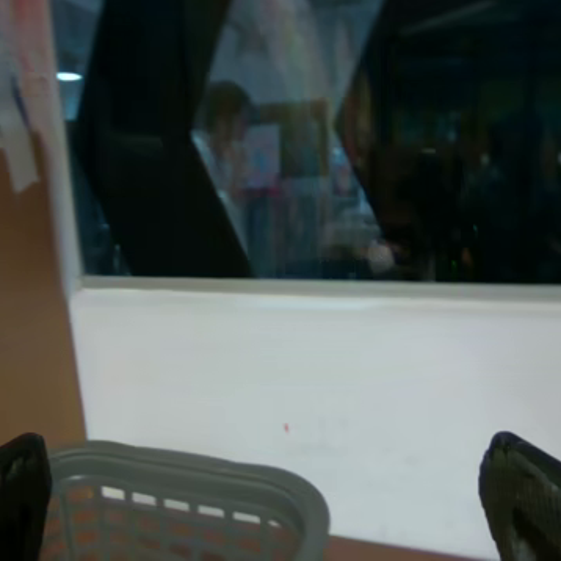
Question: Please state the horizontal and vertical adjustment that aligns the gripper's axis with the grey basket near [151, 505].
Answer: left by 10.7 centimetres; down by 33.2 centimetres

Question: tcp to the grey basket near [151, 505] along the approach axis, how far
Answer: 26.6 centimetres

